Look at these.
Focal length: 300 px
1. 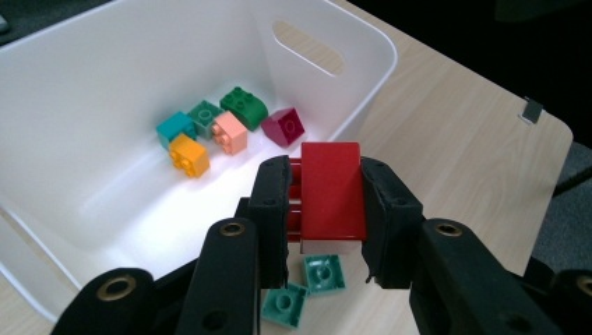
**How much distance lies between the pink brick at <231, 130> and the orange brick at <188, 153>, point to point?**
Just about 47 millimeters.

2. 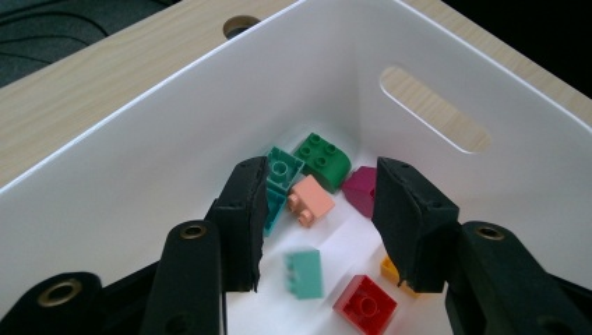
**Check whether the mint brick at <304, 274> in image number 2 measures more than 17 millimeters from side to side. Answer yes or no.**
yes

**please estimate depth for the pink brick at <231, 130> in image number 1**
The pink brick at <231, 130> in image number 1 sits about 303 millimeters away.

